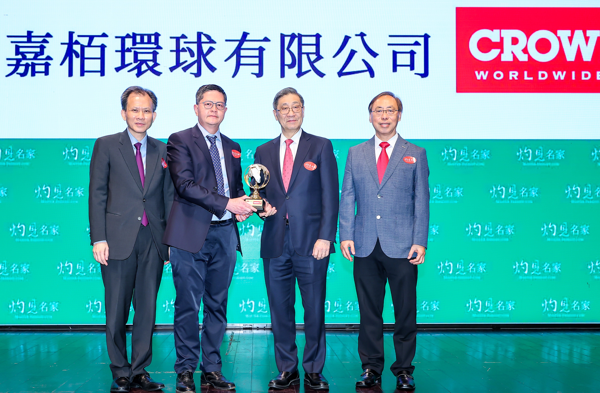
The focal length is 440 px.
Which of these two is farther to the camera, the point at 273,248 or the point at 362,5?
the point at 362,5

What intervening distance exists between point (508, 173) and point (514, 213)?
39cm

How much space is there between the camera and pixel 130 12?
420cm

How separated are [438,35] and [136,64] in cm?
291

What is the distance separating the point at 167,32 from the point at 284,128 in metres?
2.19

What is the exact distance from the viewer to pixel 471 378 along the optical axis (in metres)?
2.86

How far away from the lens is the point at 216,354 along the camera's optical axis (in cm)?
265

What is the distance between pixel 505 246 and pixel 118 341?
3.50 meters

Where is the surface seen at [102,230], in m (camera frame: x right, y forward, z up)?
(-1.14, 2.57, -0.20)

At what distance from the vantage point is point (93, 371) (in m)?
2.95

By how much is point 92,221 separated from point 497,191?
11.7 ft

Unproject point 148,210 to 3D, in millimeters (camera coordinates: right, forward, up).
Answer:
(-894, 2629, -81)

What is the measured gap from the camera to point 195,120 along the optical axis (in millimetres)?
4215

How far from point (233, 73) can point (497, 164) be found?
2.70 metres

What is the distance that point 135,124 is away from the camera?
269cm

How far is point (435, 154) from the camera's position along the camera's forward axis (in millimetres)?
4309

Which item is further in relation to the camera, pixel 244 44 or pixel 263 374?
pixel 244 44

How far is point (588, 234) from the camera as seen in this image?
14.1 feet

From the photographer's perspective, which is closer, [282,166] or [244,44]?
[282,166]

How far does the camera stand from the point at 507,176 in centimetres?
432

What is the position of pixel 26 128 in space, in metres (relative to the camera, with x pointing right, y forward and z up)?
(-2.57, 4.18, 0.64)
